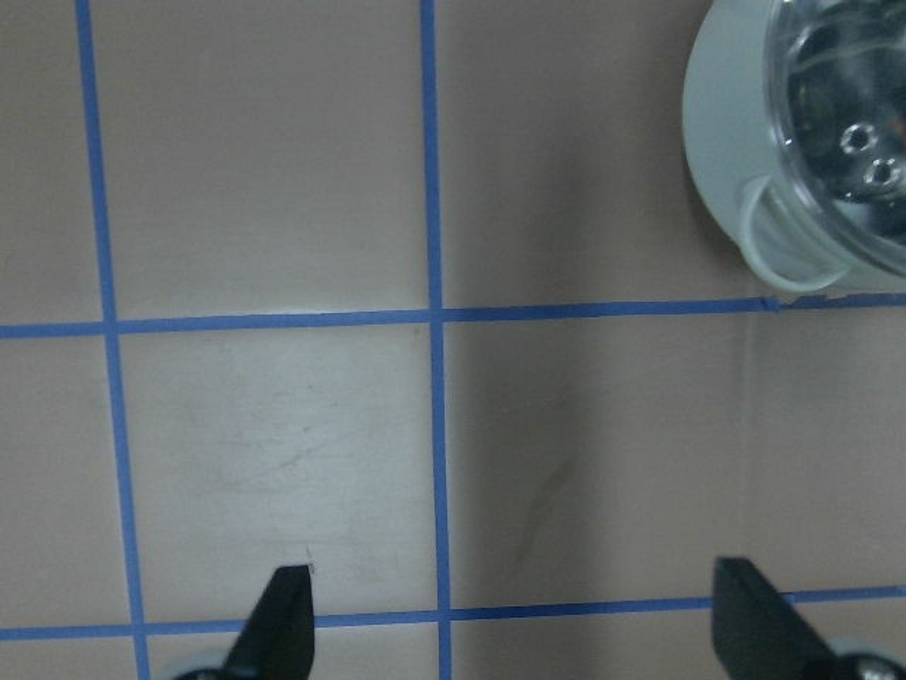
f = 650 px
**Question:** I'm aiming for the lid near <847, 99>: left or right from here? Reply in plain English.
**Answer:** Confirmed: right.

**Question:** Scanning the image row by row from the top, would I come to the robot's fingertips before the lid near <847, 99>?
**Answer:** No.

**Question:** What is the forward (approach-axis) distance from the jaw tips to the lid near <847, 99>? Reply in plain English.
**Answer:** 10.4 inches from the fingertips.

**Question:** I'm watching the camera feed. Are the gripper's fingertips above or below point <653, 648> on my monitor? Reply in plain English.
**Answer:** In the photo, the gripper's fingertips are above point <653, 648>.

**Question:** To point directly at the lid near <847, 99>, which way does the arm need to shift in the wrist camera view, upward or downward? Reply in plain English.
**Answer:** Up, toward the lid near <847, 99>.

